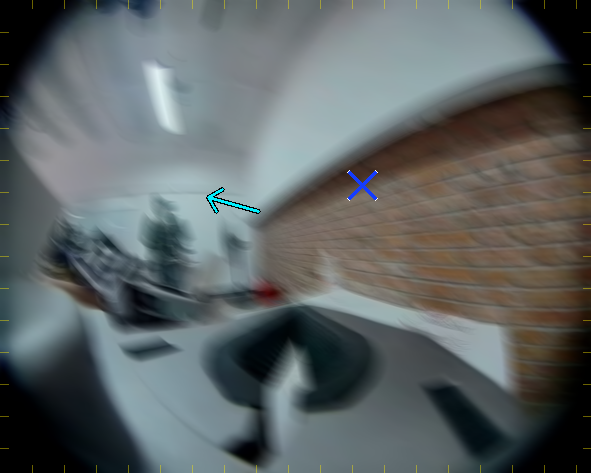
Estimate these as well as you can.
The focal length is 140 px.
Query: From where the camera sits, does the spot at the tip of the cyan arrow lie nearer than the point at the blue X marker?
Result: no
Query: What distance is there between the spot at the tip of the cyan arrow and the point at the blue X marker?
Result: 9.5 feet
